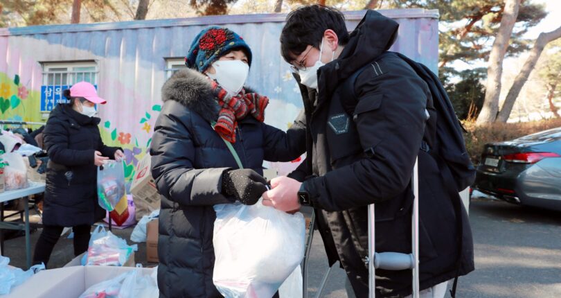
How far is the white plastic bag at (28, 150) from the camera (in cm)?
376.8
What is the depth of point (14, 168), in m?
3.34
